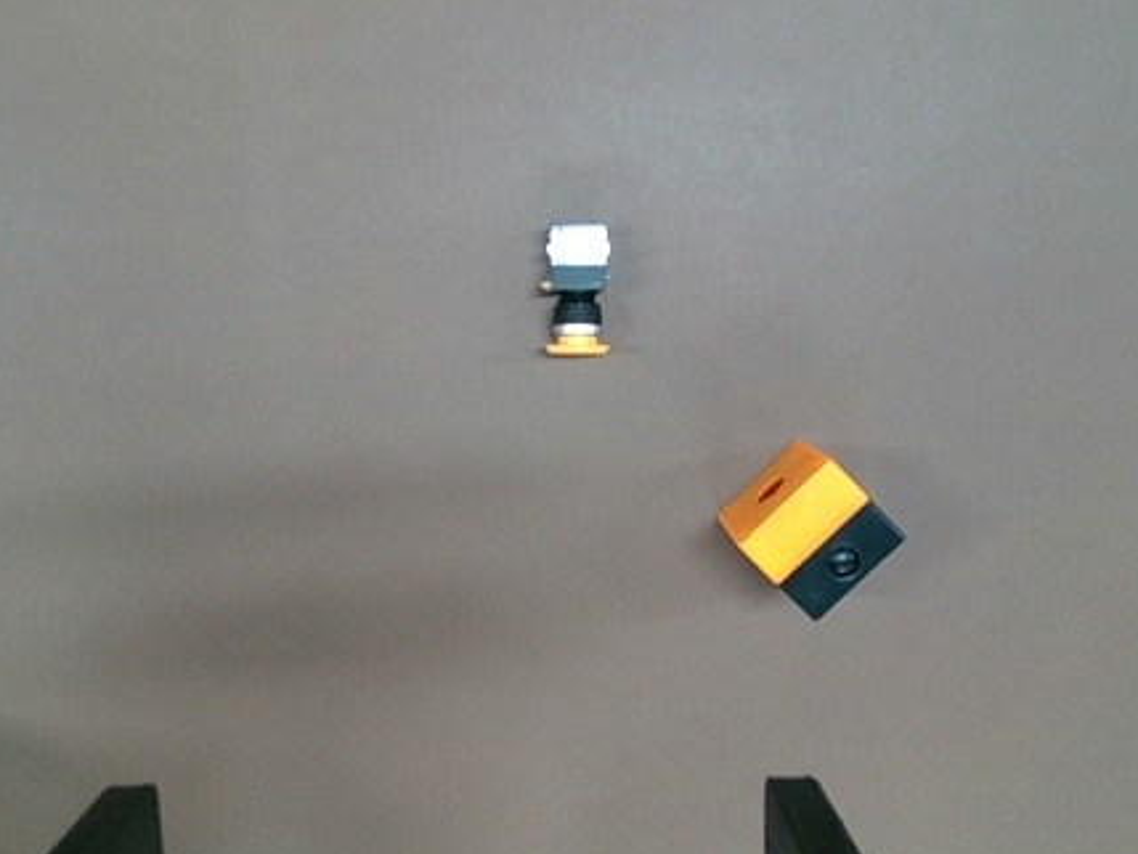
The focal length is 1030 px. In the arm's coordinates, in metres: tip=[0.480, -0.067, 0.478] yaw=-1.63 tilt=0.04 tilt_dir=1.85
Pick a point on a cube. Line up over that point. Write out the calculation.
Cube: pixel (805, 523)
Where the gripper would land: (533, 422)
Gap right in the picture ~ 0.152 m
Gap up in the picture ~ -0.049 m
Picture right, in the arm's axes = (cos(yaw), sin(yaw)) = (cos(-1.63), sin(-1.63)) = (-0.059, -0.998)
Picture up, in the arm's axes = (-sin(yaw), cos(yaw)) = (0.998, -0.059)
Move = gap right * picture right + gap up * picture up = 0.152 * (-0.059, -0.998) + (-0.049) * (0.998, -0.059) = (-0.058, -0.149) m
New position = tip + move = (0.480, -0.067) + (-0.058, -0.149) = (0.422, -0.216) m
Distance to move = sqrt((-0.058)**2 + (-0.149)**2) = 0.160 m
Lined up already (within 0.02 m)? 0.160 >= 0.02, so no
